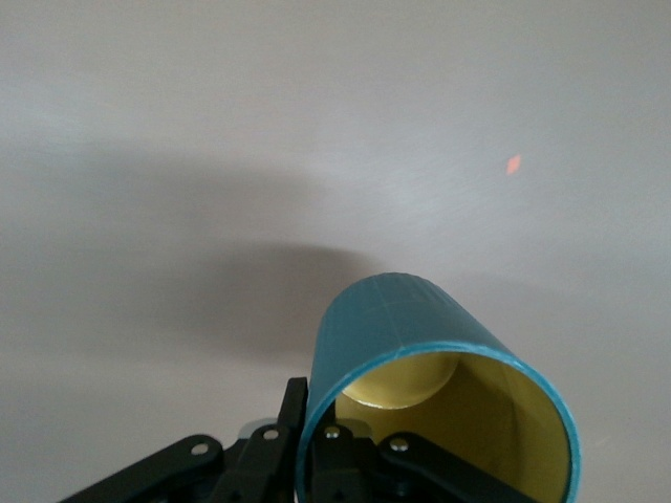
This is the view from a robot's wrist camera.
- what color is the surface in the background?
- it's a plain light grey.
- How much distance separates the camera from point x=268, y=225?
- 27.7 centimeters
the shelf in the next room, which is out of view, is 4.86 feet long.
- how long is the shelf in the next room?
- 4.86 feet
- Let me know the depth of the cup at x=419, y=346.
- 10.9 centimeters
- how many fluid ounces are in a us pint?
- there are 16 us fluid ounces in a us pint.
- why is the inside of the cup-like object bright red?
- it isn't red, the inside is actually yellow.
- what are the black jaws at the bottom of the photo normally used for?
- they're used for gripping and picking up objects.
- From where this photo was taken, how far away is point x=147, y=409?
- 29.4 centimeters
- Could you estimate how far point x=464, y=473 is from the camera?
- 9.7 centimeters
